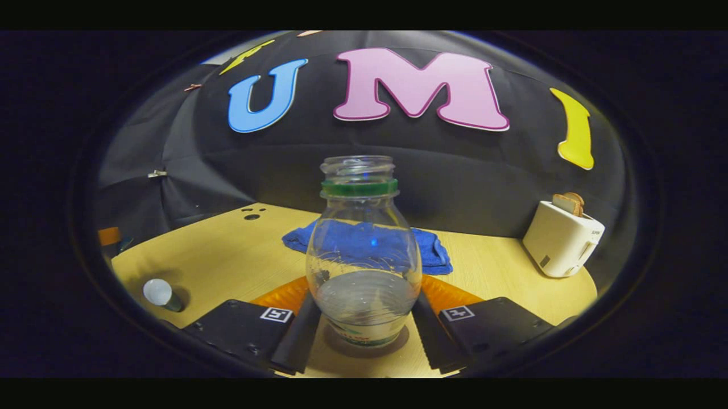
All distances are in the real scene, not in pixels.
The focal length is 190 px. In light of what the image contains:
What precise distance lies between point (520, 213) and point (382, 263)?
0.461m

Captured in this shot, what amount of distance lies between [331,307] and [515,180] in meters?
0.449

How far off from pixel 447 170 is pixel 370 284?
0.355 meters

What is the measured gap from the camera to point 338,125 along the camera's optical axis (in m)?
0.384

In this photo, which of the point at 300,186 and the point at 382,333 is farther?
the point at 300,186

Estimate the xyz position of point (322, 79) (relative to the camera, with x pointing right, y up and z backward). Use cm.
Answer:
(-10.6, 36.7, -32.9)

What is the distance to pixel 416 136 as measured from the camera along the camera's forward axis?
346 millimetres

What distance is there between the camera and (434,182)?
1.259 feet

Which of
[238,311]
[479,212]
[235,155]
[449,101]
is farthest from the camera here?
[235,155]

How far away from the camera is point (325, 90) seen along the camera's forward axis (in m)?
0.344

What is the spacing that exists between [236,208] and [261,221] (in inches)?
8.14

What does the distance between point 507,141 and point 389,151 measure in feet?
0.913

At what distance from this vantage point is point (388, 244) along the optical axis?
89mm

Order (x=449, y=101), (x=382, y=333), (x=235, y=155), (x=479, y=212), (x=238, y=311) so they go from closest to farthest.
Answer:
1. (x=238, y=311)
2. (x=382, y=333)
3. (x=449, y=101)
4. (x=479, y=212)
5. (x=235, y=155)

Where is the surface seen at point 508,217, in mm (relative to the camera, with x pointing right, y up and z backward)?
(366, -26, -355)

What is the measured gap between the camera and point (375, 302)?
0.088m

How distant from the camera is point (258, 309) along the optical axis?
74 millimetres

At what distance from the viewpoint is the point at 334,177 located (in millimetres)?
85

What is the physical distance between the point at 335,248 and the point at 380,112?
0.366m

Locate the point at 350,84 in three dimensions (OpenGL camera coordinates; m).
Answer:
(-0.033, 0.326, -0.321)

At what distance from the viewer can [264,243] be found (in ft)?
1.196

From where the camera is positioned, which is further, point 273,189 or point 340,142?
point 273,189

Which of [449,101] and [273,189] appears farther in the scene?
[273,189]
